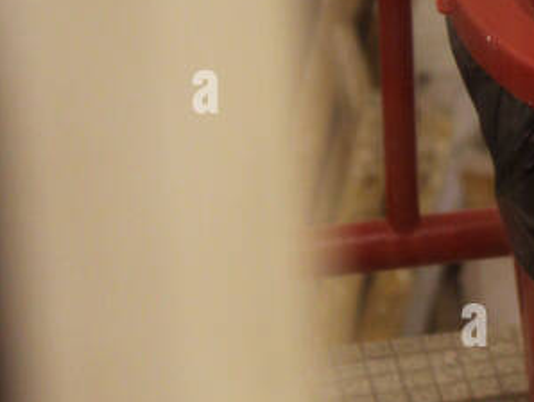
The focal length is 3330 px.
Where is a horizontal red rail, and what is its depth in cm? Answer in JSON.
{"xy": [409, 243], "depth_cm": 298.5}
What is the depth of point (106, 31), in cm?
149.3
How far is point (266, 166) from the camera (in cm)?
152.3
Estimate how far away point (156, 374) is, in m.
1.53
